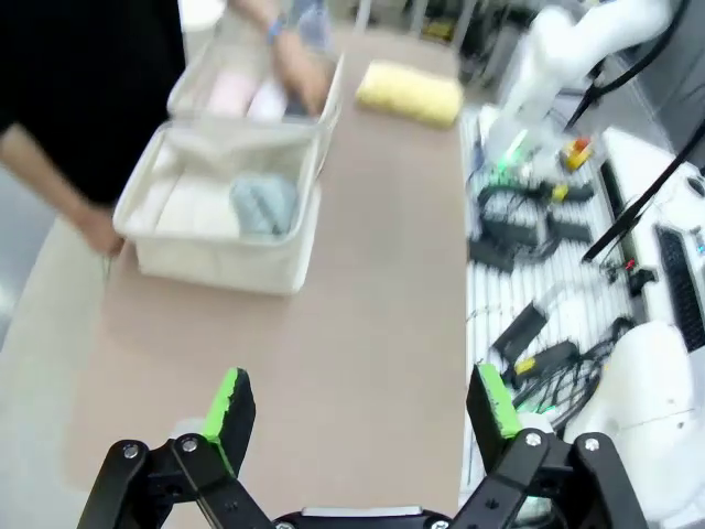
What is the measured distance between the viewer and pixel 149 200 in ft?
1.94

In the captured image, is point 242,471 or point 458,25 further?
point 458,25

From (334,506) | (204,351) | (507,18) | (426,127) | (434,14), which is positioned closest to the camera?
(334,506)

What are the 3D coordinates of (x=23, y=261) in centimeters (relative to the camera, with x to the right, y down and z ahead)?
(-171.3, -12.0, 150.9)

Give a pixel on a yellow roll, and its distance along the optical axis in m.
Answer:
(407, 95), 0.785 m

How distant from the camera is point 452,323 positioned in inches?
24.52

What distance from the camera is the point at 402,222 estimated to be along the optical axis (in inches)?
27.44

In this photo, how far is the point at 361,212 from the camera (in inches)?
27.33

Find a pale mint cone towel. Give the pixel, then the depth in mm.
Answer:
(264, 204), 493 mm

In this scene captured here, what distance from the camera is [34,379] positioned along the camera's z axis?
1287 millimetres

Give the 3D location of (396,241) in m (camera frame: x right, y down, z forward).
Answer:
(0.061, -0.074, 0.677)

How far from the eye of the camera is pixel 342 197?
703 mm

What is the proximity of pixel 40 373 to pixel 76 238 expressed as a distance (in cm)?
68.0

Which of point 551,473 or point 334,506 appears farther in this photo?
point 334,506

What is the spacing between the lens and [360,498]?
0.49 meters

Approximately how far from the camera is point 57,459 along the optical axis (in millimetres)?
1162

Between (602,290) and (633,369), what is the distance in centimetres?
55.3

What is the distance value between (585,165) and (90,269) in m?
2.02

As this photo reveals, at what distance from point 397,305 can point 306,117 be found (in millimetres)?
357
